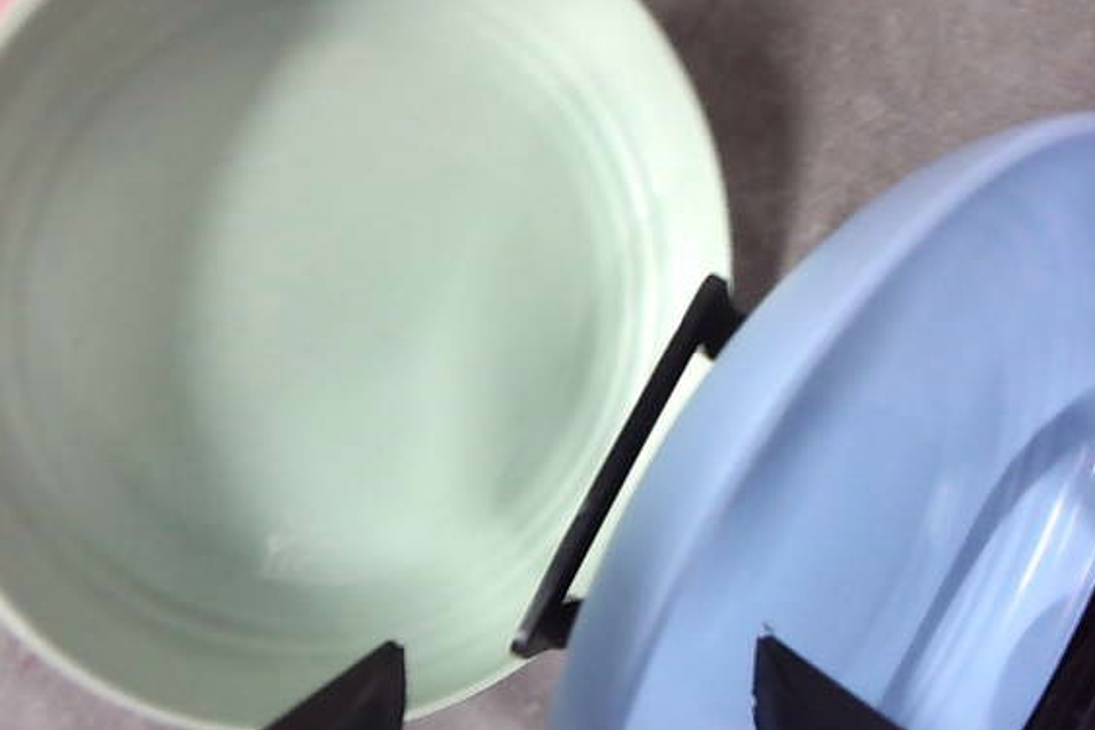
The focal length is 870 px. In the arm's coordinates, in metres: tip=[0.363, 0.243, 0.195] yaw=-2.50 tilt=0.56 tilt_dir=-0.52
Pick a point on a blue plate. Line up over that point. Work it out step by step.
Blue plate: at (894, 482)
Going straight down, the gripper lands at: (581, 669)
Gap right in the image ≈ 0.053 m
Gap up in the image ≈ 0.036 m
Image right, in the arm's axes = (cos(yaw), sin(yaw)) = (cos(-2.50), sin(-2.50)) = (-0.801, -0.598)
Image up, in the arm's axes = (-sin(yaw), cos(yaw)) = (0.598, -0.801)
Move = gap right × image right + gap up × image up = 0.053 × (-0.801, -0.598) + 0.036 × (0.598, -0.801) = (-0.021, -0.061) m
New position = tip + move = (0.363, 0.243) + (-0.021, -0.061) = (0.342, 0.182) m
Distance to move = √((-0.021)² + (-0.061)²) = 0.065 m
Lined up before the move (within 0.02 m)? 0.065 ≥ 0.02, so no
